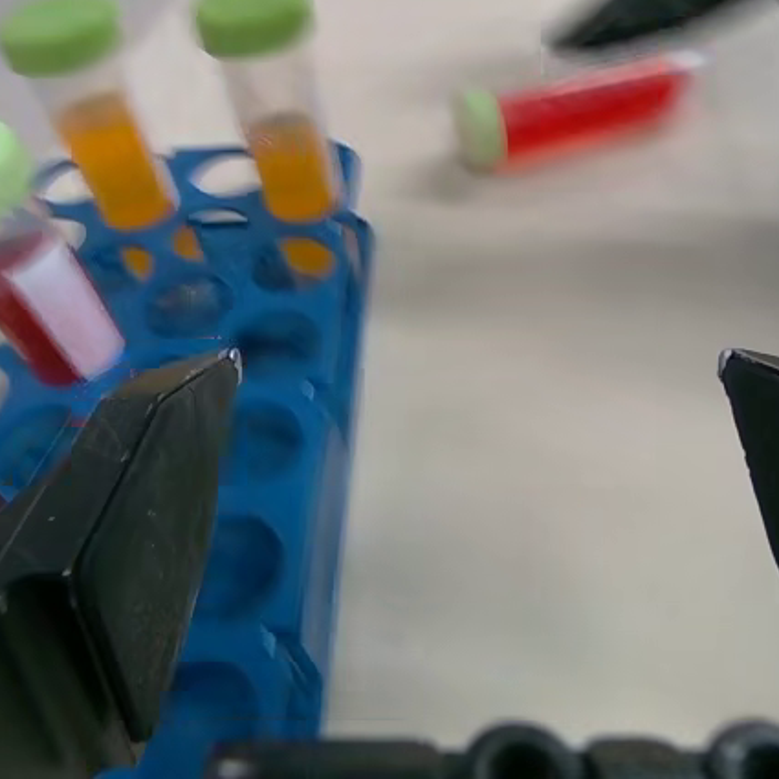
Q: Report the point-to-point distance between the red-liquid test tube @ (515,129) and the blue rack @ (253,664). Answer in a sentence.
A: The distance is about 24.2 centimeters.
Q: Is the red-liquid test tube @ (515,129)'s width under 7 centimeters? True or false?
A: true
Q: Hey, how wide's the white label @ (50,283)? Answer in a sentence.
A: I'd estimate 1.7 centimeters.
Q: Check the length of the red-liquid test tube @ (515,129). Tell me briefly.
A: About 10.6 centimeters.
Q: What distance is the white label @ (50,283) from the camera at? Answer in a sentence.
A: It's about 19.1 centimeters away.
